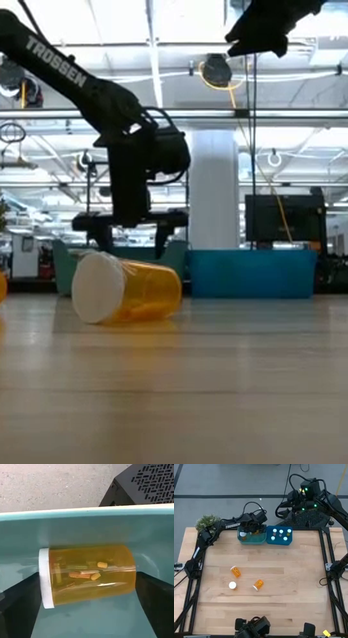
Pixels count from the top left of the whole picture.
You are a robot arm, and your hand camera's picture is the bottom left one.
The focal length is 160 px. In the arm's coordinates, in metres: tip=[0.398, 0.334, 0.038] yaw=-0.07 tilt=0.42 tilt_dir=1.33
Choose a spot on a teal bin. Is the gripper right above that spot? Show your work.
Teal bin: at (64, 517)
Going straight down, the gripper lands at: (90, 579)
Offset right in the picture ≈ -0.018 m
Offset up in the picture ≈ 0.032 m
Picture right, in the arm's axes = (cos(yaw), sin(yaw)) = (cos(-0.07), sin(-0.07)) = (0.998, -0.070)
Picture up, in the arm's axes = (-sin(yaw), cos(yaw)) = (0.070, 0.998)
Move = offset right × picture right + offset up × picture up = -0.018 × (0.998, -0.070) + 0.032 × (0.070, 0.998) = (-0.016, 0.033) m
Goal = tip + move = (0.398, 0.334) + (-0.016, 0.033) = (0.382, 0.367) m
Distance to move = √((-0.016)² + 0.033²) = 0.037 m
Lined up (within 0.02 m)? 0.037 ≥ 0.02, so no
